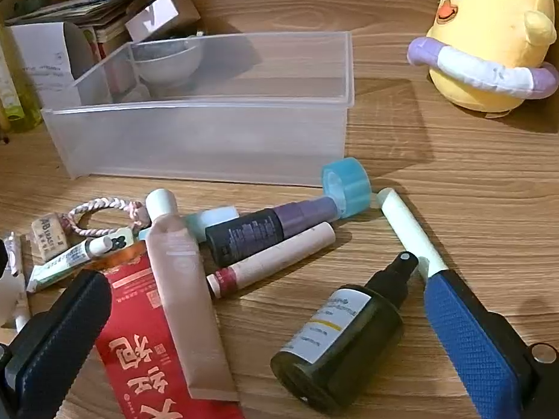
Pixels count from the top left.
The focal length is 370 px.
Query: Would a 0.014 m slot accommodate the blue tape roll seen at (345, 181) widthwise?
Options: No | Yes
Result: No
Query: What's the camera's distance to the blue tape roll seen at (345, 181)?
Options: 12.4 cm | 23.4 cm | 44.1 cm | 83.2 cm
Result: 23.4 cm
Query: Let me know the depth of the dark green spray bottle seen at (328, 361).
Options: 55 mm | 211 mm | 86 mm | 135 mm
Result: 135 mm
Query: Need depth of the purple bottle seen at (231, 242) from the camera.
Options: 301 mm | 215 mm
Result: 215 mm
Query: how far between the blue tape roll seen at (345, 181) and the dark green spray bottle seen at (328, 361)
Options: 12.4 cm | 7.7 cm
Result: 12.4 cm
